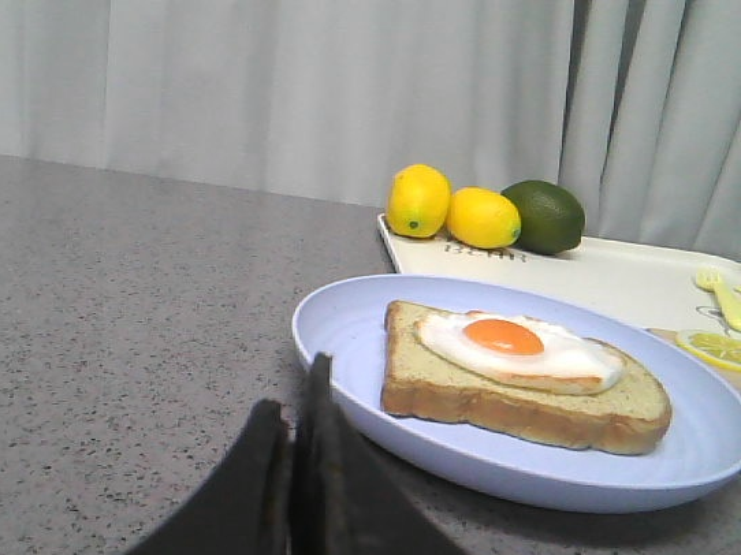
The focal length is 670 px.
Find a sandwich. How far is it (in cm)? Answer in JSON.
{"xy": [521, 372], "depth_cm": 32.0}
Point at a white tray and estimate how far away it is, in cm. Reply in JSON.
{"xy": [604, 265], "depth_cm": 65.9}
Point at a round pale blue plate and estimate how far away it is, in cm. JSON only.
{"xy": [345, 327], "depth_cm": 39.3}
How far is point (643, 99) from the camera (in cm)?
74.5
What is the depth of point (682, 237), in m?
0.810
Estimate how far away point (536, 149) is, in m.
0.758
